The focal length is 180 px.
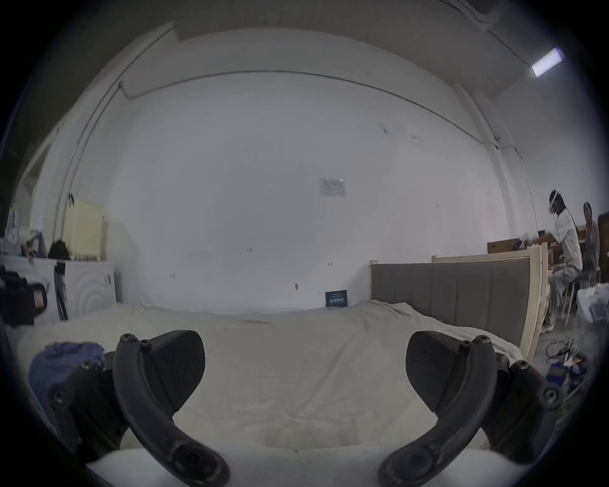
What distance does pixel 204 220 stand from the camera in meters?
1.25

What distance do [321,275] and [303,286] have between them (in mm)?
161

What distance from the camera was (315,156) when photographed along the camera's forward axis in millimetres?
1481

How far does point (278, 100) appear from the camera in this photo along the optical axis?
149.8 centimetres

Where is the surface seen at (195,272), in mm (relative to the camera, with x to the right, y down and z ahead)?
(-819, 215, 1196)

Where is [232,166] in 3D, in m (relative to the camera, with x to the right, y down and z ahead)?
(-0.594, -0.643, 1.340)

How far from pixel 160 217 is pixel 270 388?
4.908 feet

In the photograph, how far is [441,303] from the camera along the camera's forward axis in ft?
2.06

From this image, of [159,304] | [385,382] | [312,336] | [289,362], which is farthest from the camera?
[159,304]

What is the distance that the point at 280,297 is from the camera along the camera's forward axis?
128.6 centimetres

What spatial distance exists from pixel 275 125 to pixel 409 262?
181.8 centimetres

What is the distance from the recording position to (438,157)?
183.5 centimetres

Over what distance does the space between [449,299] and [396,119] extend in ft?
7.44

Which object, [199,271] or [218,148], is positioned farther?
[218,148]

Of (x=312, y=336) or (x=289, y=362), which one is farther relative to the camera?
(x=312, y=336)

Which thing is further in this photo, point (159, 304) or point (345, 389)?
point (159, 304)

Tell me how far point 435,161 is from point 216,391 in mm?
2879

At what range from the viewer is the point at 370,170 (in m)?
1.57

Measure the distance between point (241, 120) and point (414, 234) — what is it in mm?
2023

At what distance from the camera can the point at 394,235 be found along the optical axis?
1.52 meters

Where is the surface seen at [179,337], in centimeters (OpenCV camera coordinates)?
(-5.8, 4.3, 6.3)

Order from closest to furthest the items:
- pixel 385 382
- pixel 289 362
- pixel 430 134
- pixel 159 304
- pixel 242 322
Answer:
pixel 385 382 < pixel 289 362 < pixel 242 322 < pixel 159 304 < pixel 430 134

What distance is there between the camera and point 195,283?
118.4 centimetres
